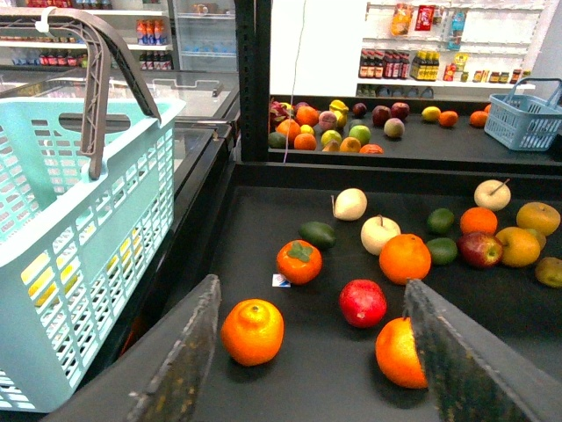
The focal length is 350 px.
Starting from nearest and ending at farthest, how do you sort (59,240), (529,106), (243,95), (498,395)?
(498,395), (59,240), (243,95), (529,106)

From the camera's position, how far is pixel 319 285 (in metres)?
0.68

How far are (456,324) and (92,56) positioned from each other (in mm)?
313

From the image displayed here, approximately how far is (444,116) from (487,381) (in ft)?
5.70

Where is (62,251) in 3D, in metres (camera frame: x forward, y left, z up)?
(0.268, 0.168, -0.028)

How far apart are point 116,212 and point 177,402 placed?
1.018ft

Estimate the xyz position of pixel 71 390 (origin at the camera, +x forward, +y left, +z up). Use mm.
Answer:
(307, 185, -155)

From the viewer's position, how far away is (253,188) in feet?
3.37

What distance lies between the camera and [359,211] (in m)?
0.86

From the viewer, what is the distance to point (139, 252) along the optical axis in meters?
0.43

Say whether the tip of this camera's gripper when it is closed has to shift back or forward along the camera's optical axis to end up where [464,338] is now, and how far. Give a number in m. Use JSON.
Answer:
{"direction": "back", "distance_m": 0.029}

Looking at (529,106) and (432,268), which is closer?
(432,268)

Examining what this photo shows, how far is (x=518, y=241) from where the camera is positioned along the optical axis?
734 mm

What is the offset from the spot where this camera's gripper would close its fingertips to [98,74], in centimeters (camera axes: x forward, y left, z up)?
(17.4, 15.3, 13.3)

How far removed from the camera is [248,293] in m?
0.66

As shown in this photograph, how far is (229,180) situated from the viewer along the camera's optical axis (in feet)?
3.00

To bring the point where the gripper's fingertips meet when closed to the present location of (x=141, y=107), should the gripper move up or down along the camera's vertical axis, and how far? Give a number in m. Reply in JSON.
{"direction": "up", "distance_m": 0.135}

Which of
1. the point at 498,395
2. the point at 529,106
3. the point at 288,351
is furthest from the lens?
the point at 529,106

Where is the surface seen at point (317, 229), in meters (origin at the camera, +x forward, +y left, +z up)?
(0.764, -0.080, -0.032)

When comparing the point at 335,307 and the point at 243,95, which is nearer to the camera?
the point at 335,307

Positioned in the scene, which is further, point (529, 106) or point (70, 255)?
point (529, 106)

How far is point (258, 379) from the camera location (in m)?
0.51

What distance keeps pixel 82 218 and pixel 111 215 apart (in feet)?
0.16

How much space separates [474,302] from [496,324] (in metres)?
0.05

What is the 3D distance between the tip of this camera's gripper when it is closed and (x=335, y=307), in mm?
560

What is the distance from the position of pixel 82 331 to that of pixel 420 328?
326mm

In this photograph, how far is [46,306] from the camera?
256 mm
